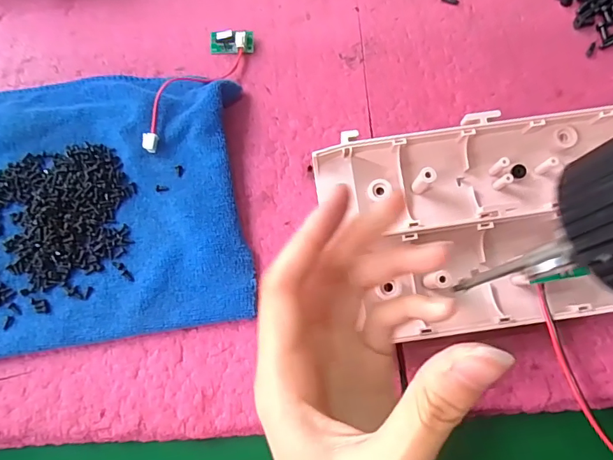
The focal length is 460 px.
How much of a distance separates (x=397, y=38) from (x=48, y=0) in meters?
0.26

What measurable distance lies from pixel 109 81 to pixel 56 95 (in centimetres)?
3.6

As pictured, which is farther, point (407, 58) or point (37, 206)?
point (407, 58)

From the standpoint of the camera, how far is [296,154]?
0.28 meters

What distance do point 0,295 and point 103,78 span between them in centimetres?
14.9

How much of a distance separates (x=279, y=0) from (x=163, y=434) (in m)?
0.29

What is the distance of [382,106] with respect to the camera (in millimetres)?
286

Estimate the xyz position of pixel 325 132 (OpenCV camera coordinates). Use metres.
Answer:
(0.012, -0.059, 0.281)

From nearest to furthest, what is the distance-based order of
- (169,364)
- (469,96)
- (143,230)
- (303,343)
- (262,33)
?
1. (303,343)
2. (169,364)
3. (143,230)
4. (469,96)
5. (262,33)

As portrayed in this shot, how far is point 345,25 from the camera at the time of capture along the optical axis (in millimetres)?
313

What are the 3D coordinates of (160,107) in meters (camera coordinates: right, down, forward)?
(-0.089, -0.075, 0.280)

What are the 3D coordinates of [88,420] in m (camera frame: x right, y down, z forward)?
(-0.107, 0.093, 0.225)

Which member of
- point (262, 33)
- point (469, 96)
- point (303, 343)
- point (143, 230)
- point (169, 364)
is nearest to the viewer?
point (303, 343)

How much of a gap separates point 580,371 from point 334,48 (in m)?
0.24

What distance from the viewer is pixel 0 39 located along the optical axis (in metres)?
0.33

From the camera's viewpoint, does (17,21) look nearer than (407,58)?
No

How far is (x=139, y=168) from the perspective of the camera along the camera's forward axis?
0.27m

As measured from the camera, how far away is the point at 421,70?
0.969 feet

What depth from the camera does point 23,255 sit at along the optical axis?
25.2 cm

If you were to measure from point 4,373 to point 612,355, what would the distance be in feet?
0.99

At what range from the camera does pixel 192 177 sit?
0.864 feet

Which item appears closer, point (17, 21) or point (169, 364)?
point (169, 364)

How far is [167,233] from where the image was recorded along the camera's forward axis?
0.831 ft
